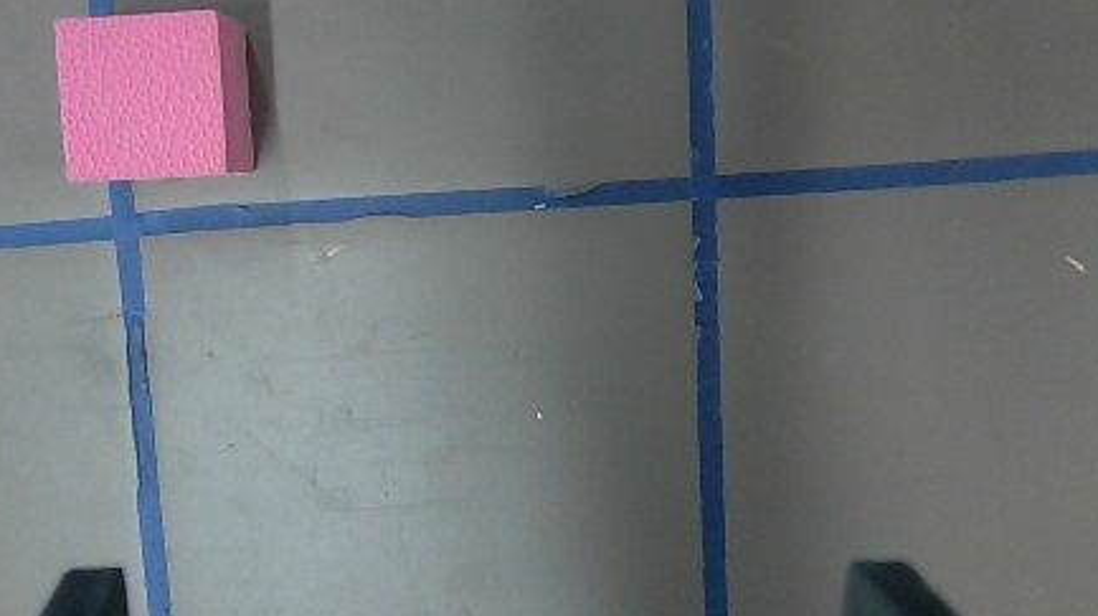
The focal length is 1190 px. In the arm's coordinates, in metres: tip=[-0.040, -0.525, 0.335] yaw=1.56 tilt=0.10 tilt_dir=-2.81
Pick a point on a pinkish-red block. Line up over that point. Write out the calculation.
Pinkish-red block: at (153, 84)
Spot straight below the gripper: (475, 296)
Gap right in the image ~ -0.117 m
Gap up in the image ~ 0.085 m
Image right, in the arm's axes = (cos(yaw), sin(yaw)) = (cos(1.56), sin(1.56)) = (0.011, 1.000)
Image up, in the arm's axes = (-sin(yaw), cos(yaw)) = (-1.000, 0.011)
Move = gap right * image right + gap up * image up = -0.117 * (0.011, 1.000) + 0.085 * (-1.000, 0.011) = (-0.086, -0.116) m
Goal = tip + move = (-0.040, -0.525) + (-0.086, -0.116) = (-0.126, -0.641) m
Length of the move = sqrt((-0.086)**2 + (-0.116)**2) = 0.144 m
Lined up already (within 0.02 m)? 0.144 >= 0.02, so no
